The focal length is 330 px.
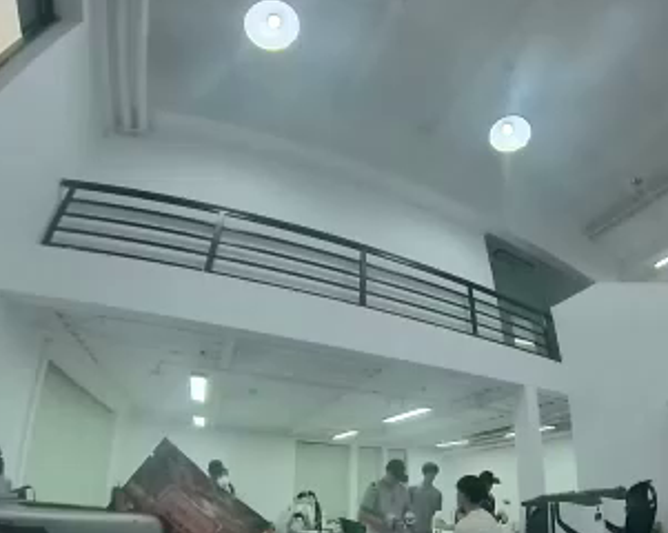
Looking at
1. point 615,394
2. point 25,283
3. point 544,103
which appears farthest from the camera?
point 544,103

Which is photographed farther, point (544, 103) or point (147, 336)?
point (544, 103)

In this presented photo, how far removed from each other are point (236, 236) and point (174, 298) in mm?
1052

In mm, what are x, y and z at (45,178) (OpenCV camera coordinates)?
(-2760, -1045, 2795)

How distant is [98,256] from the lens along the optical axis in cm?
268.3

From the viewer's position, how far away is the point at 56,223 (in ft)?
9.475

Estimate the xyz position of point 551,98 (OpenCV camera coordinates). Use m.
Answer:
(3.148, -2.665, 4.598)

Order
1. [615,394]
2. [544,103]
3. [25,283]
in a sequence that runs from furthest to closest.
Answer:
[544,103], [615,394], [25,283]

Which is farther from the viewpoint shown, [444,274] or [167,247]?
[444,274]

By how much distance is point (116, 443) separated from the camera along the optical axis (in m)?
5.258

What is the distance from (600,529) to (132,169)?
6252 mm

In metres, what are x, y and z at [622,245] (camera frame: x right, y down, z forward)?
(6.516, -0.901, 6.581)

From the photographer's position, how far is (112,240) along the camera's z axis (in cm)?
306.4

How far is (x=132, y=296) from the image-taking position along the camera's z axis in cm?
259.1

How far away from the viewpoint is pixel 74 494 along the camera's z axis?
3.433 meters

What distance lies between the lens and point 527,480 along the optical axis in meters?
3.079

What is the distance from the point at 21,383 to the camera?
254.7 centimetres

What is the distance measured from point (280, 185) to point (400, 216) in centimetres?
170.8

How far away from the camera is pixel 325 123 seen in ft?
15.866

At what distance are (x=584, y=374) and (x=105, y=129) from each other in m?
7.036

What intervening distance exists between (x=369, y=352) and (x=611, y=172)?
5877 mm

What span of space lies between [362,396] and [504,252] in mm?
4567

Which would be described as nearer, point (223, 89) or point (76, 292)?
point (76, 292)
